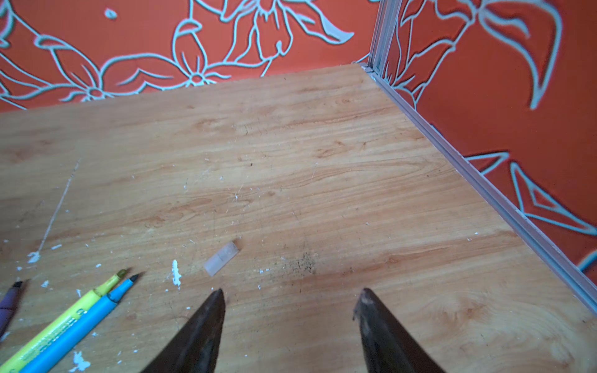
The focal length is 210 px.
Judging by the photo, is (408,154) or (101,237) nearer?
(101,237)

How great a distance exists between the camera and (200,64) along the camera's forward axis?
0.49 m

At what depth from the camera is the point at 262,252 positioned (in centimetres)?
23.2

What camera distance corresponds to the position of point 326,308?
0.20m

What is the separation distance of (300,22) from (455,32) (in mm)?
302

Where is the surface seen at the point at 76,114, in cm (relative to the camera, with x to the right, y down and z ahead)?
(-44.8, -12.8, 43.5)

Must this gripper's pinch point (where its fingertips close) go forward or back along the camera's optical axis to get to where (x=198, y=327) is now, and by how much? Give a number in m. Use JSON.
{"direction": "back", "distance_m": 0.024}

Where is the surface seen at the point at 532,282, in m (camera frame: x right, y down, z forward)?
(0.232, 0.092, 0.202)

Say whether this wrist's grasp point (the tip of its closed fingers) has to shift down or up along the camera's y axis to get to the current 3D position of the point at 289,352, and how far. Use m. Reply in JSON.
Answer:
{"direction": "down", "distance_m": 0.086}

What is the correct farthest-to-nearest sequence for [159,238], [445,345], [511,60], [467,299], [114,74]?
[114,74]
[511,60]
[159,238]
[467,299]
[445,345]

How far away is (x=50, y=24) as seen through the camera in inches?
15.73

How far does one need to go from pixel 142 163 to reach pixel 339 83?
1.329 feet

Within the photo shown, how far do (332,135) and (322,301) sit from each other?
23.9 centimetres

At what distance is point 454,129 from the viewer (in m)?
0.38

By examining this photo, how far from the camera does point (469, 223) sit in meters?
0.24

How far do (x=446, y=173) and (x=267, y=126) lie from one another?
0.29 m

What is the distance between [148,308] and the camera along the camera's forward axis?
0.663 feet

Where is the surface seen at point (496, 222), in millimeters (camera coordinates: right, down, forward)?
(238, 45, 242)

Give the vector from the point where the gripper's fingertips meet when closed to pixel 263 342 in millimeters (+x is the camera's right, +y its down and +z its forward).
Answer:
(-23, 82, 87)

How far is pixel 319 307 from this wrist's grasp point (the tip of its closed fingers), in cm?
12.2

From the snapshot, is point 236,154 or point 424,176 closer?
point 424,176

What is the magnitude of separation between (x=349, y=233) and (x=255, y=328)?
0.428 feet

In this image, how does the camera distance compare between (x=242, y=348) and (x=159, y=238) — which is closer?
(x=242, y=348)

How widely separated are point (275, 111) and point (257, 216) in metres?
0.22

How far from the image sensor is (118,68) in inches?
18.45

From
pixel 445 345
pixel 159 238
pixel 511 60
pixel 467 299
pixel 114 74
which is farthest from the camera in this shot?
pixel 114 74

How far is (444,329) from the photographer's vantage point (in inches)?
7.14
